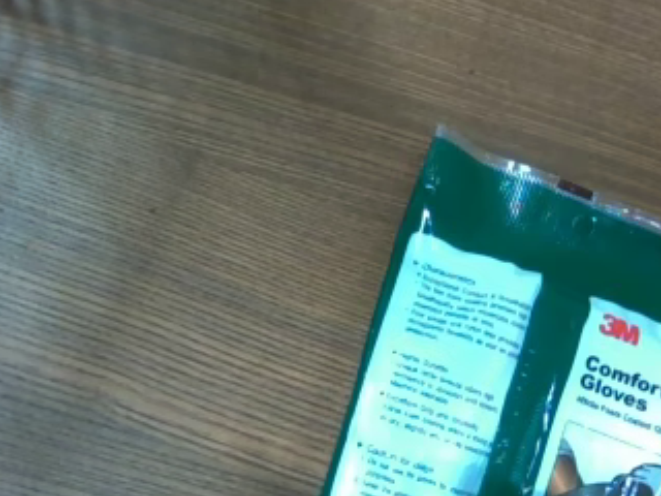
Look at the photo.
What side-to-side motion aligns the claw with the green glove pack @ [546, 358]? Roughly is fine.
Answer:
8 cm to the right
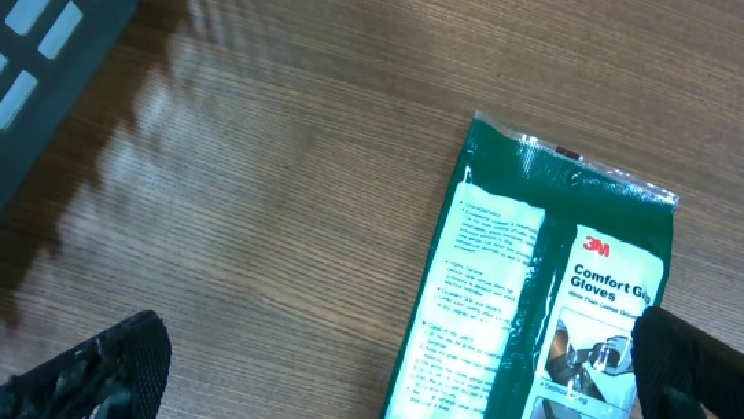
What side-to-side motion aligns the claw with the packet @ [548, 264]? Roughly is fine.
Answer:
8 cm to the right
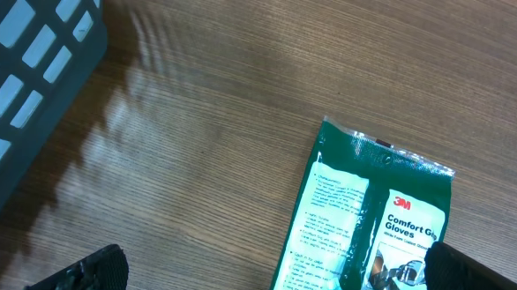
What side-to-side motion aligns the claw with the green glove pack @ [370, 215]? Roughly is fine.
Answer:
8 cm to the right
